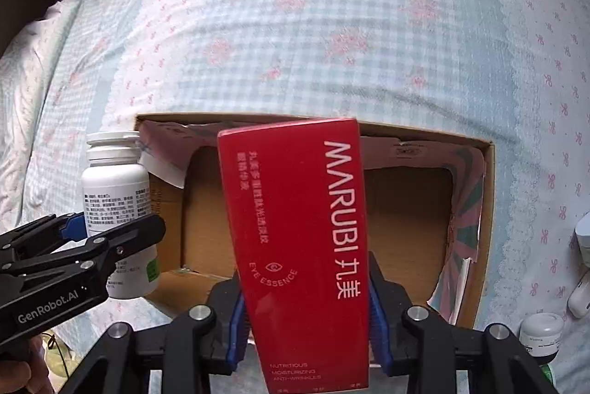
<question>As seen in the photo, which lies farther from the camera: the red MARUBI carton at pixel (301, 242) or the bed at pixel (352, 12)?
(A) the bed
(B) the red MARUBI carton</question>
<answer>A</answer>
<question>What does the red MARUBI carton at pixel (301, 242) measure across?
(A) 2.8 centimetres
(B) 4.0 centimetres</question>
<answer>B</answer>
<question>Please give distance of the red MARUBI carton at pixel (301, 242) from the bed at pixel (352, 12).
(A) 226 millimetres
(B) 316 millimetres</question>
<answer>B</answer>
